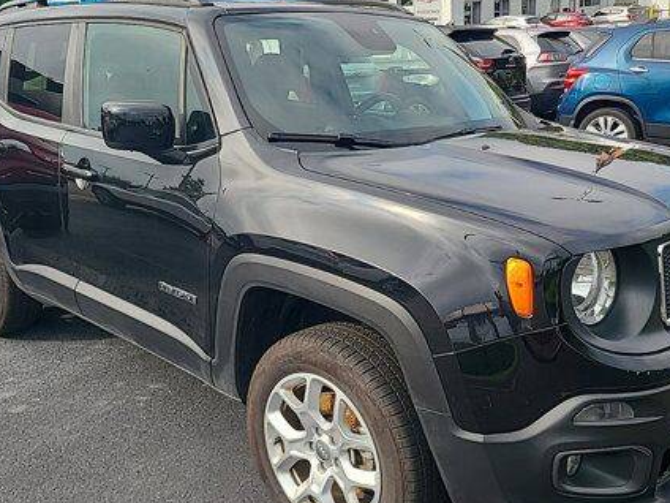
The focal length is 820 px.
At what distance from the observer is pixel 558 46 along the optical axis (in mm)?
12987

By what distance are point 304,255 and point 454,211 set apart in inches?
20.0

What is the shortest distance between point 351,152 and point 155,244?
885 millimetres

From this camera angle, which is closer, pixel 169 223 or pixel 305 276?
pixel 305 276

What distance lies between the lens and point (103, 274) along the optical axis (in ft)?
11.9

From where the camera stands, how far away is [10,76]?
4.36 metres

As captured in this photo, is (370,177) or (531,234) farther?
(370,177)

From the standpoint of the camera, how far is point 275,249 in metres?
2.70

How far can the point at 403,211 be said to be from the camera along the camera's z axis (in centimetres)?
245

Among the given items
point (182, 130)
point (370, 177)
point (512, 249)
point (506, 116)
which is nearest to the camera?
point (512, 249)

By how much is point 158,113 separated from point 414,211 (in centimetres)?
113

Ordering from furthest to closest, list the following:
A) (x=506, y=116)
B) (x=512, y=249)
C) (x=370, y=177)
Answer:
(x=506, y=116) > (x=370, y=177) > (x=512, y=249)

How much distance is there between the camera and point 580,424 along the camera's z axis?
7.31 feet

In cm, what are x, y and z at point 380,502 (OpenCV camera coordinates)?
(14, 77, 254)

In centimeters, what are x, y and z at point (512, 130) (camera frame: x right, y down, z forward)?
(77, -53, 357)

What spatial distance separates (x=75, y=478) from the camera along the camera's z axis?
3310 millimetres

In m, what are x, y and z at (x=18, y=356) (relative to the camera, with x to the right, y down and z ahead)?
(-1.75, 0.58, 4.54)

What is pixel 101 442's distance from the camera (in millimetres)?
3598

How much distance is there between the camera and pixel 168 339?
3.31 metres

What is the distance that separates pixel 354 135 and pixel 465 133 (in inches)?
21.3

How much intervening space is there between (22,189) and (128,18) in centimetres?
110

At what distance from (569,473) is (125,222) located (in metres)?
2.02

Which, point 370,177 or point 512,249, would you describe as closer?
point 512,249
